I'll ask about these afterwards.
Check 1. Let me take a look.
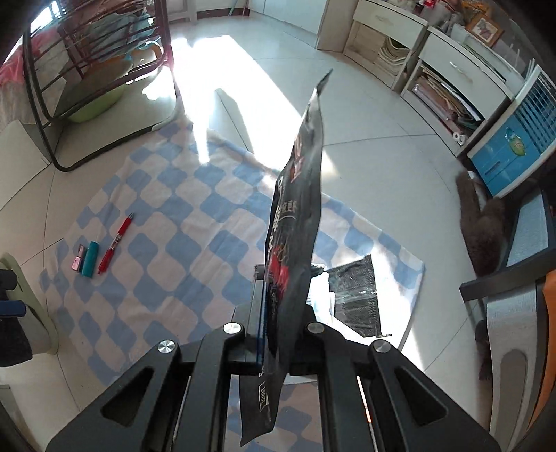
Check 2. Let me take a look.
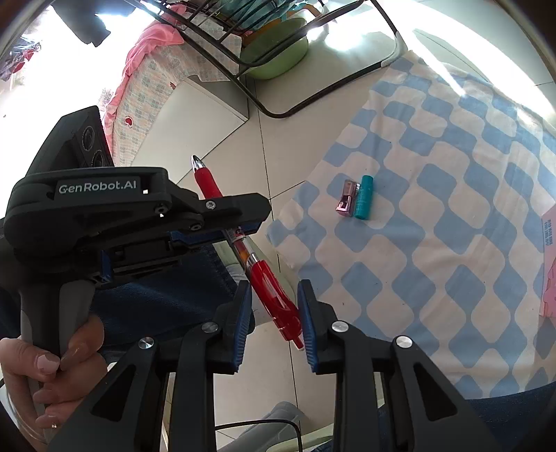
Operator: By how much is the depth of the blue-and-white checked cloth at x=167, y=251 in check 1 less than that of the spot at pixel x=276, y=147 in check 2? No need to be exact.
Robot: 8 in
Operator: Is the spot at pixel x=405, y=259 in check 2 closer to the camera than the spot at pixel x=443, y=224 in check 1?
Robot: yes
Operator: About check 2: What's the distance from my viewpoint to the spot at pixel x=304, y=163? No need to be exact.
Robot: 19 in
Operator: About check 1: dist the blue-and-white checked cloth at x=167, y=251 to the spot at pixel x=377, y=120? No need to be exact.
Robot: 26 in
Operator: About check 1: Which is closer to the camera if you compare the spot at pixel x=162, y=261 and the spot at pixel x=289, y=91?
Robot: the spot at pixel x=162, y=261
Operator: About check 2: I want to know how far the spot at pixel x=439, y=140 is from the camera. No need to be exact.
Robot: 11 in
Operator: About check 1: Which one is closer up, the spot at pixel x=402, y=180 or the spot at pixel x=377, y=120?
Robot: the spot at pixel x=402, y=180
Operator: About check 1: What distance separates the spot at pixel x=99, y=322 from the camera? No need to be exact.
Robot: 11 in
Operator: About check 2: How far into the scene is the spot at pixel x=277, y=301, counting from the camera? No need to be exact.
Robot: 5 in
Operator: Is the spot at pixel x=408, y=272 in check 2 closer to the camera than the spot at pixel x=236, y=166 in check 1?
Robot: yes
